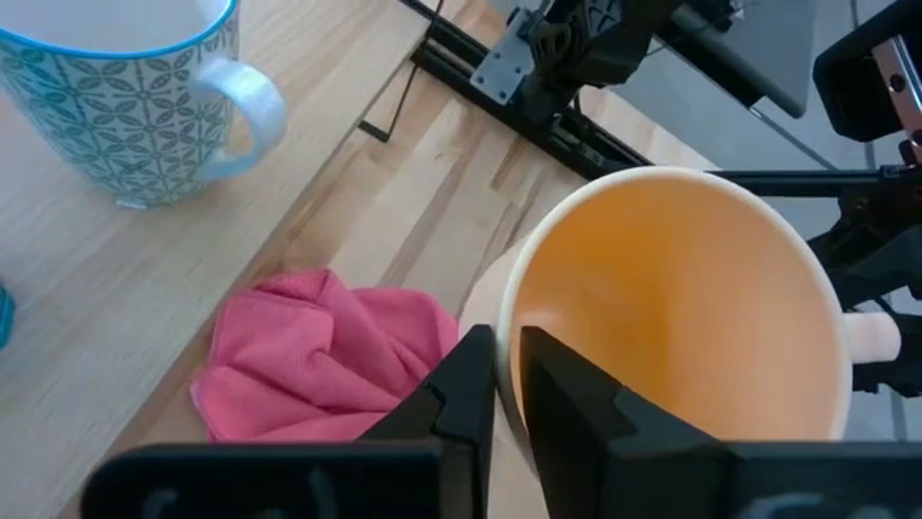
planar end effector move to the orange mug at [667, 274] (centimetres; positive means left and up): [-5, 0]
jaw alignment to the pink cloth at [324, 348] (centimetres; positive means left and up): [11, -12]
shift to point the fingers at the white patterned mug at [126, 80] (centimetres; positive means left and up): [12, 6]
